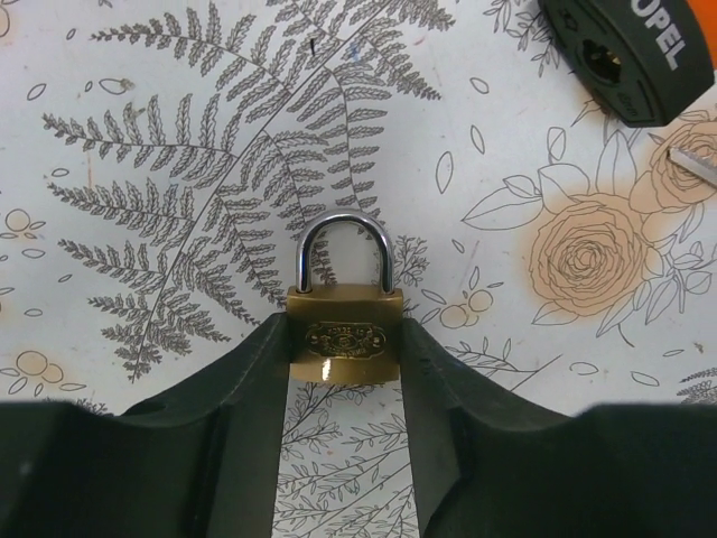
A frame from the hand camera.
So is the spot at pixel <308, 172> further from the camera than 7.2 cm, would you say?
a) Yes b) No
a)

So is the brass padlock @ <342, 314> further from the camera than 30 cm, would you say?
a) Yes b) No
b)

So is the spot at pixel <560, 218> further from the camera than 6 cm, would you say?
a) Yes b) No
a)

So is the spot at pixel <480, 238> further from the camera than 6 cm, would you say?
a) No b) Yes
b)

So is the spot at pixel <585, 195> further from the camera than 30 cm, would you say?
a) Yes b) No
b)

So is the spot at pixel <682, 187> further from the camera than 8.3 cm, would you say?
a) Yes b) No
a)

